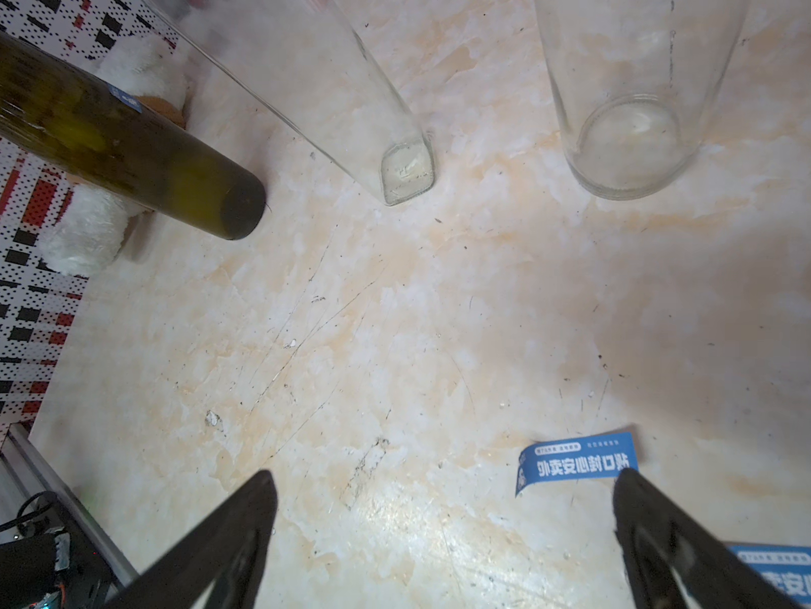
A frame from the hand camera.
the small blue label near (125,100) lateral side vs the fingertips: left
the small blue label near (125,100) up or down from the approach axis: up
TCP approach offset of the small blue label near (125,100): 24.8 cm
